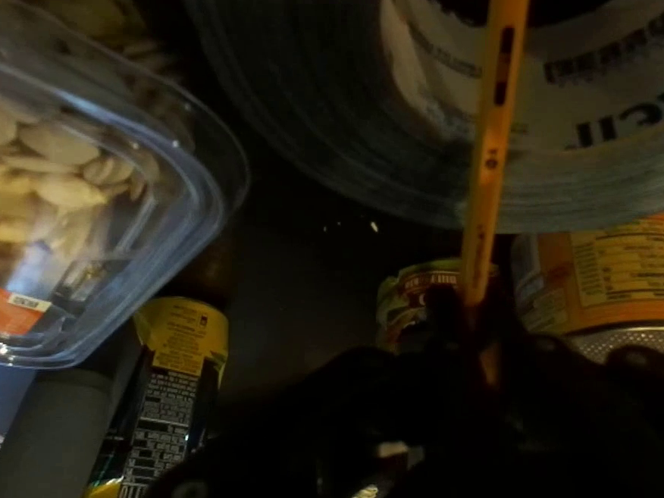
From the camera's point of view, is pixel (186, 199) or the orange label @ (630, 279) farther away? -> orange label @ (630, 279)
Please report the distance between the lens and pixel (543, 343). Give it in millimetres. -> 124
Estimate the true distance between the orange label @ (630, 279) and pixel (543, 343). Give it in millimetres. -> 94
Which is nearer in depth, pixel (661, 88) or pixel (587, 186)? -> pixel (661, 88)
